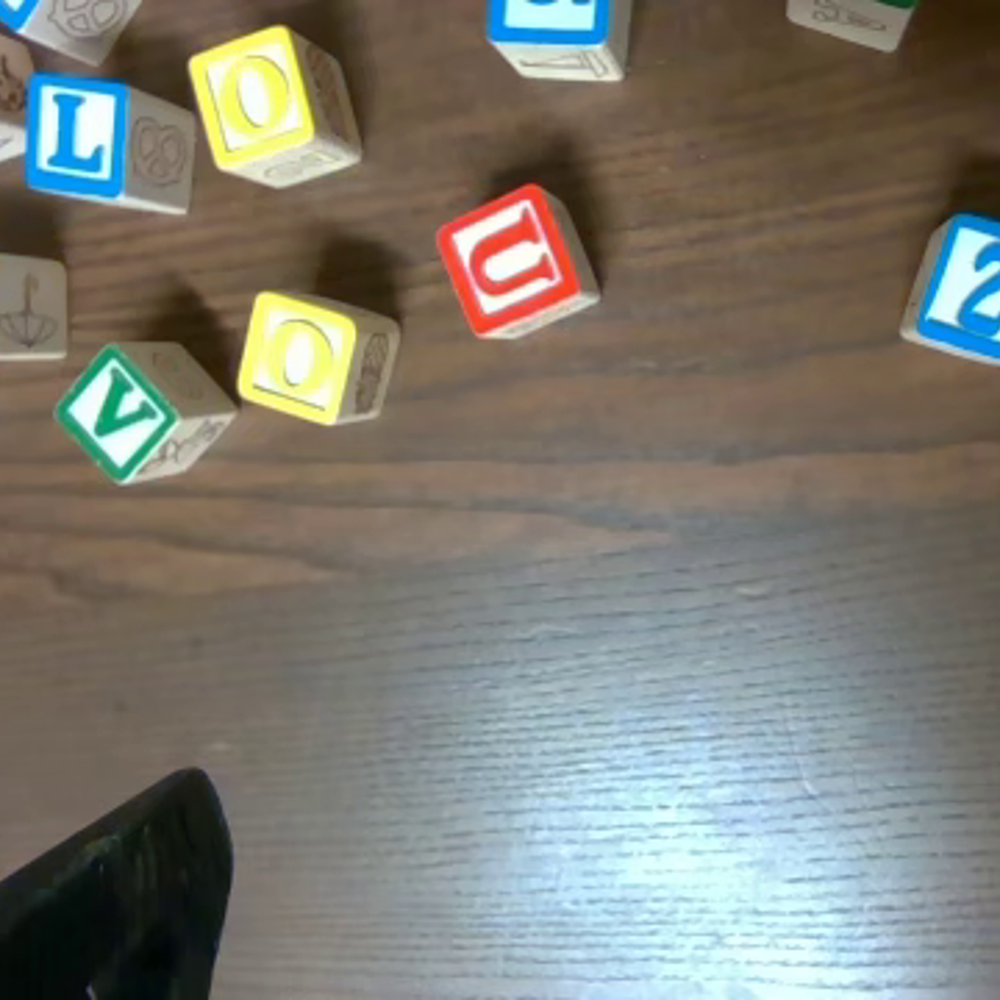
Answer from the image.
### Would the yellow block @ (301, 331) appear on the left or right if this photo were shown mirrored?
Right

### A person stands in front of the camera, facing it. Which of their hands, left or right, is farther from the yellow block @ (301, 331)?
Left

